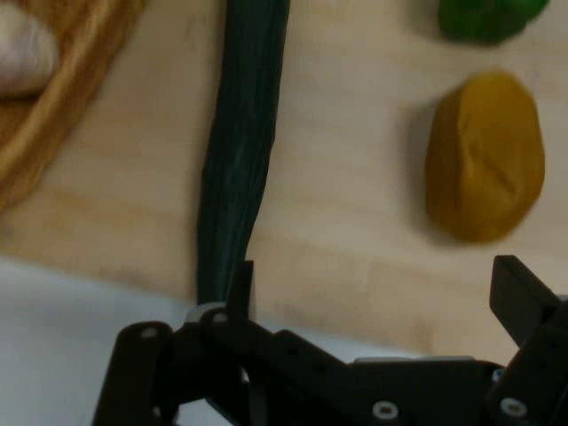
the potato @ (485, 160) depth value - 27.8 centimeters
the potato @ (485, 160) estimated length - 9.3 centimeters
